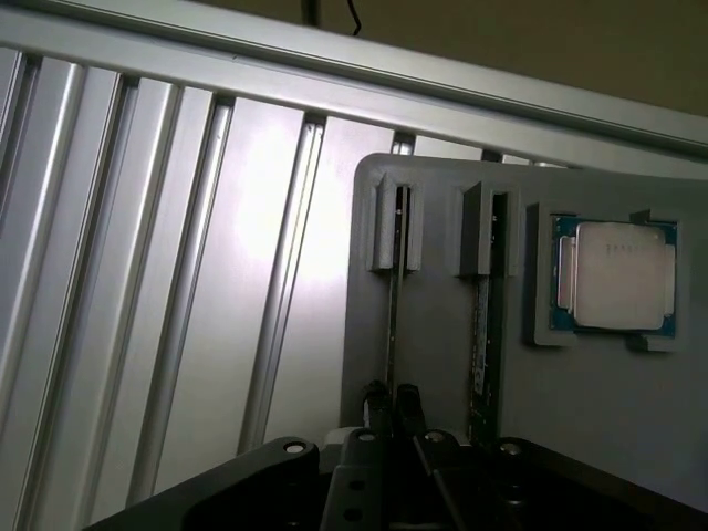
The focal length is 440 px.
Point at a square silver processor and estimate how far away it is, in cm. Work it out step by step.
Location: (617, 266)
Endpoints: (614, 329), (618, 224)
Span in pixels = √((618 - 614)² + (329 - 224)²) = 105 px
Real span ≈ 4.1 cm
Distance from the camera = focal length × real span / span in pixels = 440 × 4.1 / 105 = 17.2 cm
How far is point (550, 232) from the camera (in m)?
0.172
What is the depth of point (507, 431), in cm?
17.6
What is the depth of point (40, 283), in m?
0.175
